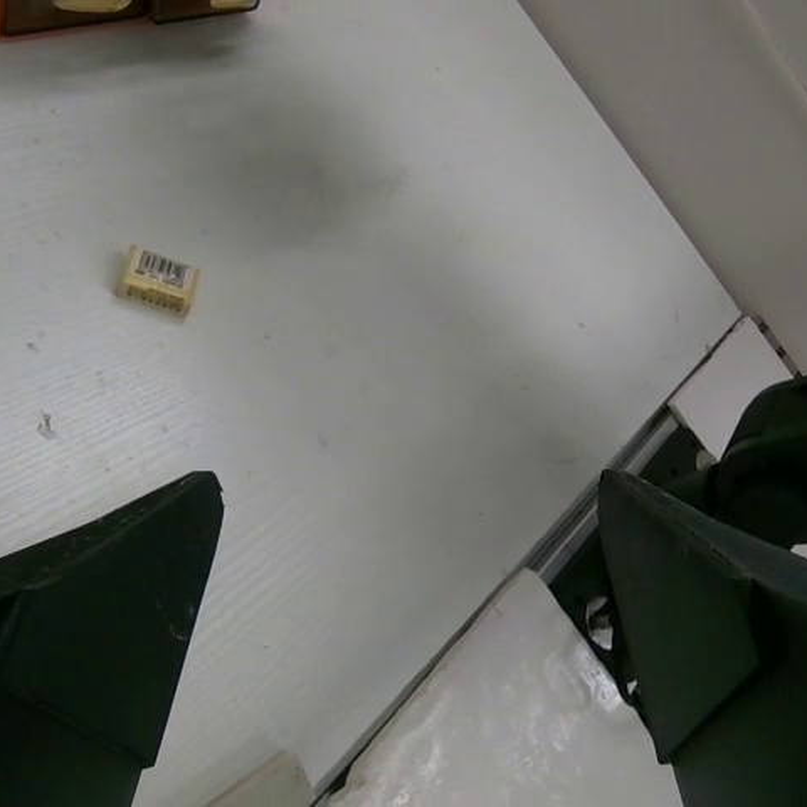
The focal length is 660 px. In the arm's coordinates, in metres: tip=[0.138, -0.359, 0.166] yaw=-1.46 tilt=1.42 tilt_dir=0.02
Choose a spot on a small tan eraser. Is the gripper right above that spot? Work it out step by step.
Small tan eraser: at (153, 278)
Going straight down, the gripper lands at: (211, 613)
Gap right in the picture ≈ -0.054 m
Gap up in the picture ≈ 0.139 m
Picture right, in the arm's axes = (cos(yaw), sin(yaw)) = (cos(-1.46), sin(-1.46)) = (0.111, -0.994)
Picture up, in the arm's axes = (-sin(yaw), cos(yaw)) = (0.994, 0.111)
Move = gap right * picture right + gap up * picture up = -0.054 * (0.111, -0.994) + 0.139 * (0.994, 0.111) = (0.132, 0.069) m
Goal = tip + move = (0.138, -0.359) + (0.132, 0.069) = (0.270, -0.290) m
Length of the move = sqrt(0.132^2 + 0.069^2) = 0.149 m
Lined up (within 0.02 m)? 0.149 >= 0.02, so no
